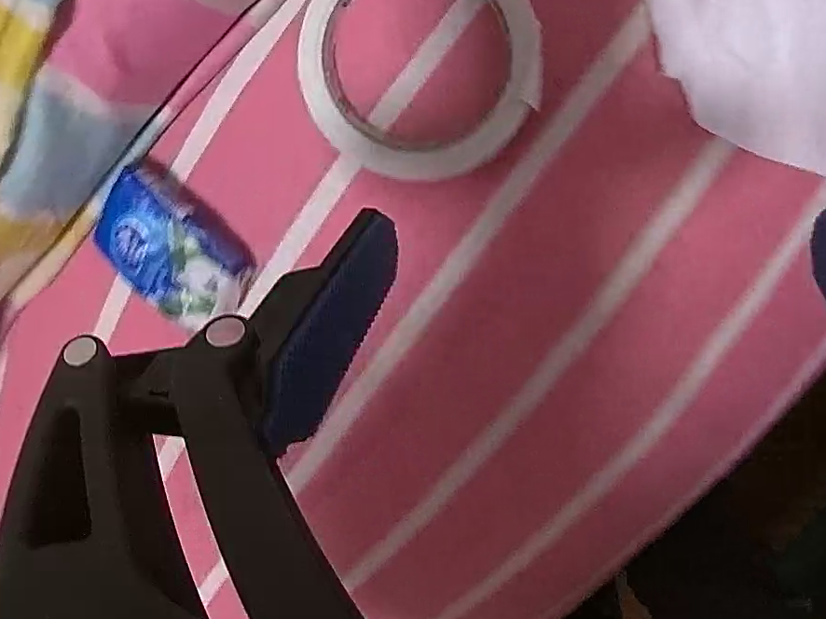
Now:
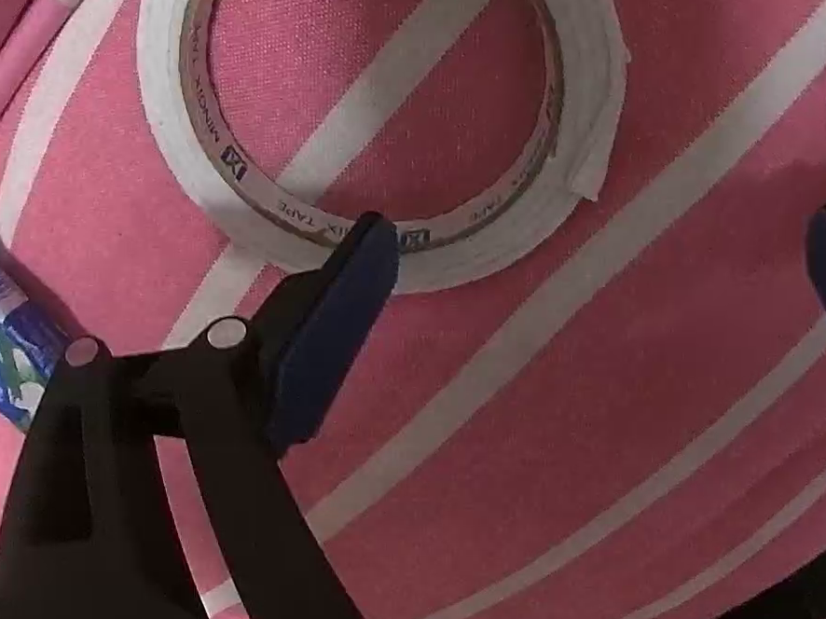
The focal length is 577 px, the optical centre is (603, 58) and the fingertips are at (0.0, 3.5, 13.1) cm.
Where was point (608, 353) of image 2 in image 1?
[556, 205]
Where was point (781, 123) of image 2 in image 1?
[628, 66]
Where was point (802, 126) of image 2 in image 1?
[641, 67]
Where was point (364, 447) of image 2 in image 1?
[407, 298]
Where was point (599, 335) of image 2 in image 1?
[548, 195]
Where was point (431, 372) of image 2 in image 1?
[451, 229]
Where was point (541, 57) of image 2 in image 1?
[503, 40]
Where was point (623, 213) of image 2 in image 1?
[553, 119]
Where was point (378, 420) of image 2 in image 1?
[418, 269]
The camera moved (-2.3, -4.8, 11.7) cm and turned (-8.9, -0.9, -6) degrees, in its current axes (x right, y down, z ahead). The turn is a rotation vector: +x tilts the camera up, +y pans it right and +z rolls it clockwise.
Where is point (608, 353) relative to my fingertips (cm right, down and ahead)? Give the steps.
In image 1: (556, 205)
Lens distortion: too large to triangulate
Depth by eye: about 12.3 cm
Right of the camera: about 0.1 cm
Down from the camera: about 7.0 cm
From the fingertips = (right, down, depth) - fingertips = (0.1, 7.0, 12.3) - (0.0, 3.5, 13.1) = (0.1, 3.5, -0.8) cm
Would the fingertips close on that exact spot? no
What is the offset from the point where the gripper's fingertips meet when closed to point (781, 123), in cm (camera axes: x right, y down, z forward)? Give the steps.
In image 1: (628, 66)
Lens distortion: small
With the camera's turn undone = (628, 66) rotated by (8.9, 0.9, 6) degrees = (641, -21)
Disparity in y = -21 - 123 = -144 px
Pixels from centre = -21 - 58 = -79 px
Depth = (focal length * move down - pixels from centre * move ahead) / disparity = (577 * (-4.8) - (-79) * 11.7) / (-144) = (-2769.6 - (-924.3)) / (-144) = -1845.3 / (-144) = 12.8 cm
Right of the camera: about 4.1 cm
Down from the camera: about 1.5 cm
From the fingertips = (right, down, depth) - fingertips = (4.1, 1.5, 12.8) - (0.0, 3.5, 13.1) = (4.1, -2.0, -0.3) cm
Would the fingertips close on that exact spot? no
